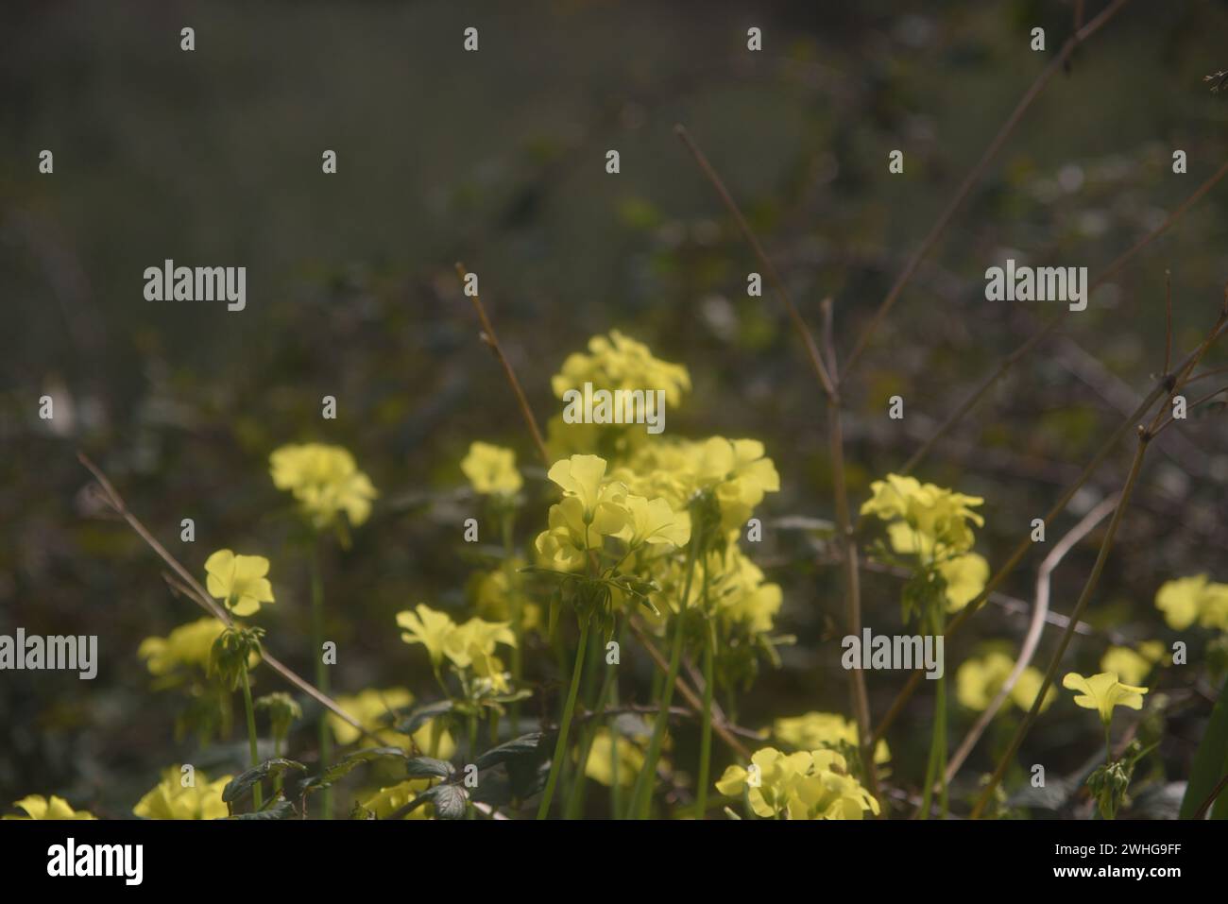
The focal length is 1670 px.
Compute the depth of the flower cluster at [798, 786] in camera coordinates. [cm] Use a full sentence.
The camera is separated from the flower cluster at [798, 786] by 57.9 cm.
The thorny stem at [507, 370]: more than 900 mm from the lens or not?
nope
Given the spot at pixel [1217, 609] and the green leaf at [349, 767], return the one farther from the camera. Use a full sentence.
Between the spot at pixel [1217, 609] and the green leaf at [349, 767], the object deeper in the scene is the spot at pixel [1217, 609].
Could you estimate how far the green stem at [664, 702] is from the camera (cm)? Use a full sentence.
From where the picture was taken, the green stem at [664, 702] is about 61.3 cm away.
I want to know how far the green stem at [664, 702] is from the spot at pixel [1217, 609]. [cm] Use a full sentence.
As the crow flies, the green stem at [664, 702] to the spot at pixel [1217, 609] is 26.0 cm.
